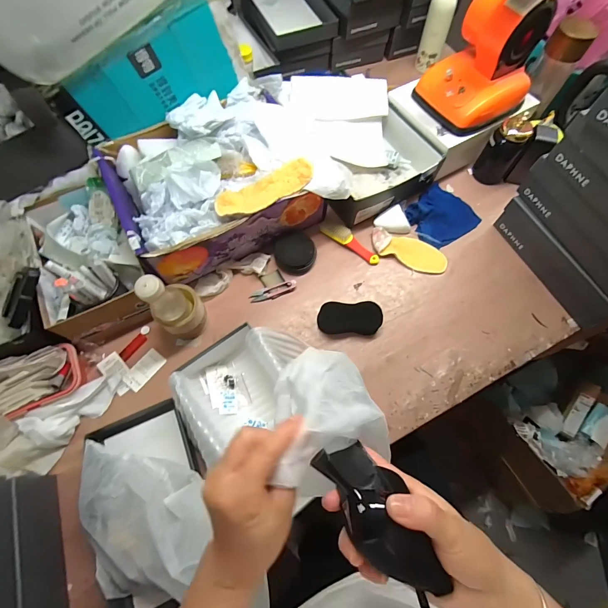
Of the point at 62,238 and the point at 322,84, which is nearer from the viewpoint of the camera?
the point at 62,238

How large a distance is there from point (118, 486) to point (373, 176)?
0.820 metres

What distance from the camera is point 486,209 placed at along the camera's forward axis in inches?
31.52

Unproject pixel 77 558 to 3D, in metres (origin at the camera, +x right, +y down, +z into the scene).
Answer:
(-0.387, 0.434, 0.552)

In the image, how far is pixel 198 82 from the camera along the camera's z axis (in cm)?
68.3

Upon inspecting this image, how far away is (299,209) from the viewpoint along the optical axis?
2.274 ft

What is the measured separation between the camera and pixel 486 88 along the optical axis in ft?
2.281

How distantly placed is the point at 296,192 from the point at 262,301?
236 millimetres

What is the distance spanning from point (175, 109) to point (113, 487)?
713mm

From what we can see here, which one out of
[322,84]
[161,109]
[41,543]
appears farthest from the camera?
[322,84]

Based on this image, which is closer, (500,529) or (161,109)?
(161,109)

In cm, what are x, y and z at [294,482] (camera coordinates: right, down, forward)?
(-0.7, 13.5, 24.6)

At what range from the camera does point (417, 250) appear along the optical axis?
735mm

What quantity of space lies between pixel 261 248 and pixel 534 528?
1320mm

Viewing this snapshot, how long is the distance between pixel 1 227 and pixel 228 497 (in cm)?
67.3

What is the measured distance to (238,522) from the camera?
0.720 feet

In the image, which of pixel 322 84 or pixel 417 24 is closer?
pixel 322 84

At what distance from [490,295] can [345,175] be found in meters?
0.404

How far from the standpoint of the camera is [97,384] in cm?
61.6

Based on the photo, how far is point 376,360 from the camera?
0.656 metres

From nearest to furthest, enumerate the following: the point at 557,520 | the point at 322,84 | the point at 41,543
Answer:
the point at 41,543 → the point at 322,84 → the point at 557,520

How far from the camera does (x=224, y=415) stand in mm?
591

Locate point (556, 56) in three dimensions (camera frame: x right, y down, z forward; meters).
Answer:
(0.566, -0.555, 0.726)
